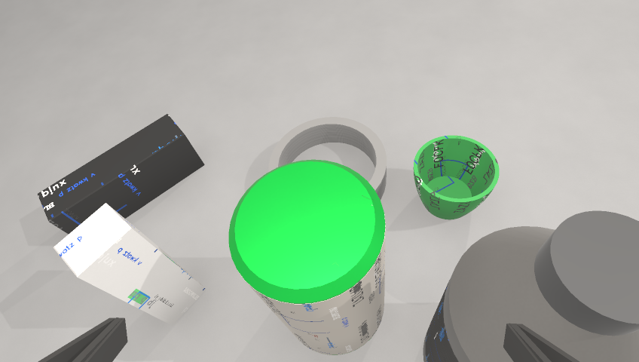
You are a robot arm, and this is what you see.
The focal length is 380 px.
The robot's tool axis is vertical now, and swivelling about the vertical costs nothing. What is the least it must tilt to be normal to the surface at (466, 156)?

approximately 80°

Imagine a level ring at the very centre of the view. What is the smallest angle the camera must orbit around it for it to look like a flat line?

approximately 56°

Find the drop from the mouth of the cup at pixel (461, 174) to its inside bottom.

approximately 4cm

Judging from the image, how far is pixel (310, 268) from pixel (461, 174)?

approximately 18cm

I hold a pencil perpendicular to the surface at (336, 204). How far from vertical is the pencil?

approximately 0°

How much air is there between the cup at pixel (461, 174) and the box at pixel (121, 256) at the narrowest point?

approximately 16cm

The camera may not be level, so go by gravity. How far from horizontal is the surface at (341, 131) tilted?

approximately 90°

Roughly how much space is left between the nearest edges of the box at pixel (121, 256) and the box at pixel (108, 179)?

approximately 8cm

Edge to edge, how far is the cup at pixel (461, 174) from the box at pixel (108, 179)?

approximately 18cm

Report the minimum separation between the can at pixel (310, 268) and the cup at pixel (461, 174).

approximately 5cm

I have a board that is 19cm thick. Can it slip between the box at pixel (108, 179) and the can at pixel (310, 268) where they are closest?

no

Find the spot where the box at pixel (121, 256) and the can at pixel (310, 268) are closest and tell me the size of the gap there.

approximately 6cm

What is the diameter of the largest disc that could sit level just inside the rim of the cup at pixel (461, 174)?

approximately 5cm

